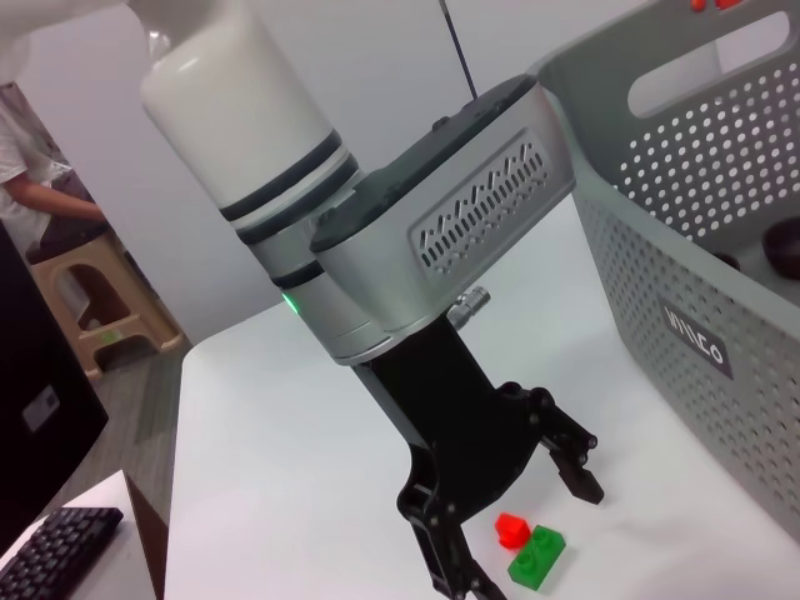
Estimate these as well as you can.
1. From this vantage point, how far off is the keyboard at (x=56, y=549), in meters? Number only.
0.884
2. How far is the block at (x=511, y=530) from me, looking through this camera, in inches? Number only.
16.1
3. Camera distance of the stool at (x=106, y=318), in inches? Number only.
104.1
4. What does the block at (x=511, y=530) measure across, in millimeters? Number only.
19
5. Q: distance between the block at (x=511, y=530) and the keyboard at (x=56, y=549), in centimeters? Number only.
68.1
